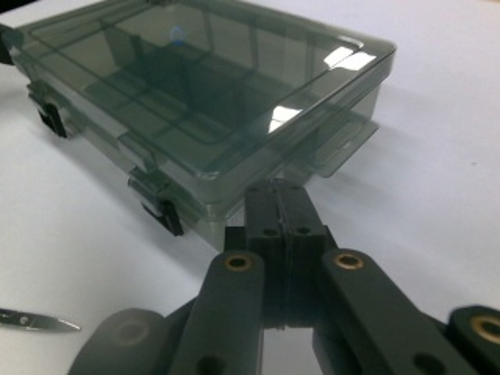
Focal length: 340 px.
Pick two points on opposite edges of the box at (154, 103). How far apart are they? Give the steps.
True span: about 20.7 cm
Opposite edges: (18, 66), (349, 157)
Span in pixels = sqrt((349 - 18)^2 + (157 - 66)^2) = 343 px
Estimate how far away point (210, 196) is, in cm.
12.5
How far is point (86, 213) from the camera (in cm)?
18.0
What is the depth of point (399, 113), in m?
0.21
